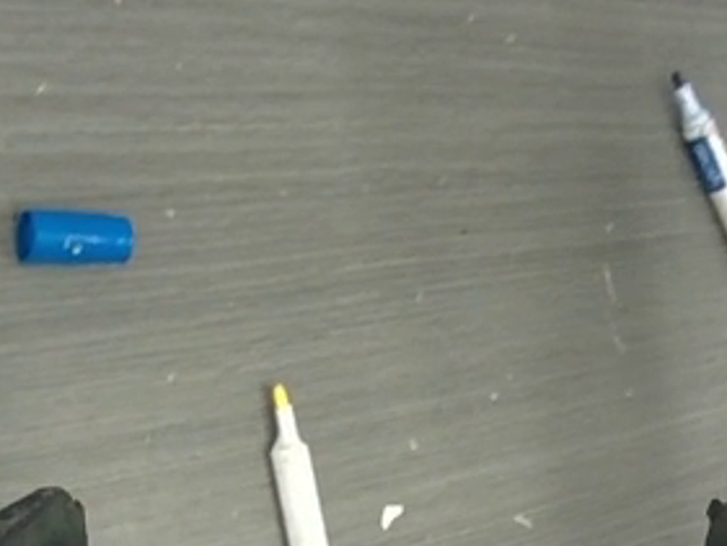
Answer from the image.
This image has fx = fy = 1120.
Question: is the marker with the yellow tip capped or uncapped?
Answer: uncapped

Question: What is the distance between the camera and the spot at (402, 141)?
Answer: It's about 42.8 cm away.

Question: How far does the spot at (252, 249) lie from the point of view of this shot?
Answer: The camera is 38.3 cm from the spot at (252, 249).

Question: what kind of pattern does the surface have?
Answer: streaky wood-like grain

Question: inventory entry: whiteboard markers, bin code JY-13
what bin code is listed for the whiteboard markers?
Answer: the bin code is JY-13.

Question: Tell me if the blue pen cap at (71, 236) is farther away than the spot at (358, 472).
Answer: nope

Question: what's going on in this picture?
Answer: a blue cap, a yellow-tipped marker and a dark-tipped marker are lying on a grey surface, with dark gripper tips at the bottom corners.

